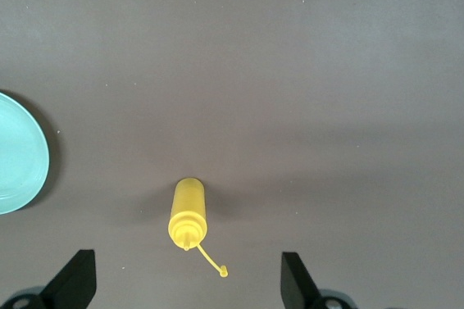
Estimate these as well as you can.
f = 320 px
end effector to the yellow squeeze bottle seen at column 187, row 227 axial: 21cm
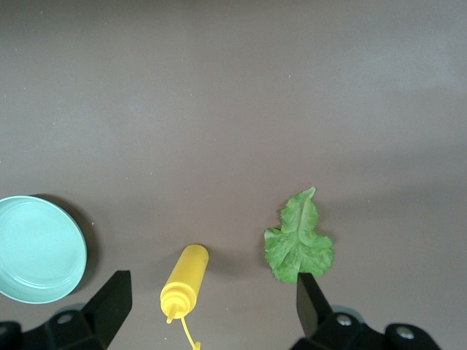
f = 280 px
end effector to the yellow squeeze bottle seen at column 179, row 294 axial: 18cm
